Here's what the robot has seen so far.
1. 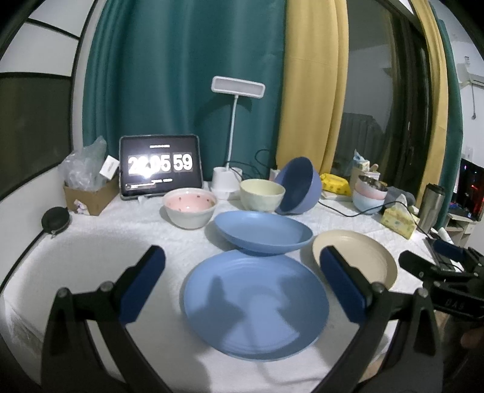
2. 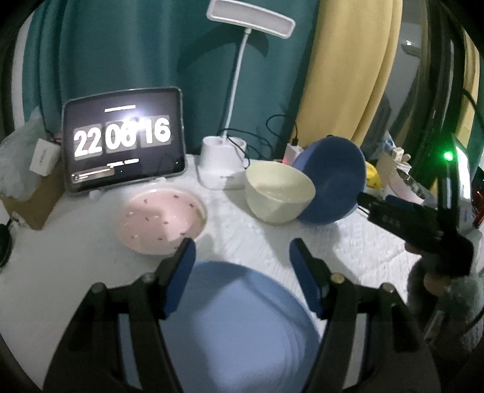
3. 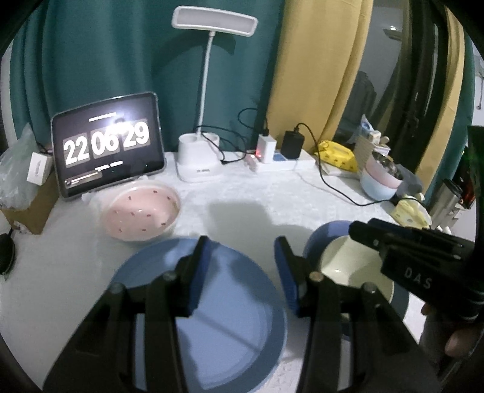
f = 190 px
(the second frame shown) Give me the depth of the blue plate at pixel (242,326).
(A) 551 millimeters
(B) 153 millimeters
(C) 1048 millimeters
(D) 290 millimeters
B
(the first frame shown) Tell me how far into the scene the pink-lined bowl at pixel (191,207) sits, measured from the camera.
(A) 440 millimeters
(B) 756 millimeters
A
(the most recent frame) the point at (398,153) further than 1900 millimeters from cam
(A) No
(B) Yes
A
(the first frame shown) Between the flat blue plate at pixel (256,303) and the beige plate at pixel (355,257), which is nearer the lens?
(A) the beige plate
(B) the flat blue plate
B
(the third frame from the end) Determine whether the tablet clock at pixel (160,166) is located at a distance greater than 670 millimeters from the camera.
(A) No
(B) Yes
A
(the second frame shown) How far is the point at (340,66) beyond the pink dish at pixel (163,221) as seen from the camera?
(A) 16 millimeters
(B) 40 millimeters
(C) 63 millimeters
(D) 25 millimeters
B
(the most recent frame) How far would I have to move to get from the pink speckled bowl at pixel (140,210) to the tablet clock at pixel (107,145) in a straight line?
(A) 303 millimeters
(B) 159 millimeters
B
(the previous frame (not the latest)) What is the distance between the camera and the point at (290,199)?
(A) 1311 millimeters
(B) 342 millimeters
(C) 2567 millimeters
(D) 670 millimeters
B
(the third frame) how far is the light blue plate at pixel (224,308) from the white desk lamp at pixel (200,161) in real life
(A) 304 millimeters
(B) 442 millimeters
A
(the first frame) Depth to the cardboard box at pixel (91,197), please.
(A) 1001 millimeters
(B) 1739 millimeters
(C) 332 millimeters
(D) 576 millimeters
C
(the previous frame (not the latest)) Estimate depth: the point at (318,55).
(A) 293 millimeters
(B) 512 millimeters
A
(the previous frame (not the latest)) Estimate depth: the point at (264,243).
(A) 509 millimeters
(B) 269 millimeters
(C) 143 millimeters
B
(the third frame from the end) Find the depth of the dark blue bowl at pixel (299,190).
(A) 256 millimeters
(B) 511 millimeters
B
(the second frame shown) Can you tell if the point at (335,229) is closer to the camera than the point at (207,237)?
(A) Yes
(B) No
B
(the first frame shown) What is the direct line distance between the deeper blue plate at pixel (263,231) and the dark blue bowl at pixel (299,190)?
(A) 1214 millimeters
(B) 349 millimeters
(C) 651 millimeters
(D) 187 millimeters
D
